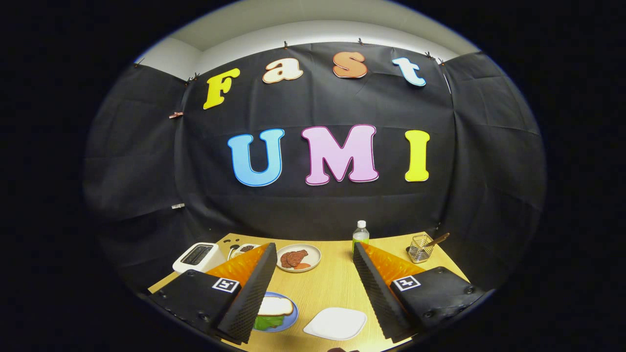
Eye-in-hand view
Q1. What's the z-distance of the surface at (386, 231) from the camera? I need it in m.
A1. 0.774 m from the camera.

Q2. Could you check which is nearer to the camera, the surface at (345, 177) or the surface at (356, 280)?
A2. The surface at (356, 280), it seems.

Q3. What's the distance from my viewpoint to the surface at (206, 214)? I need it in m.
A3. About 0.903 m from the camera.

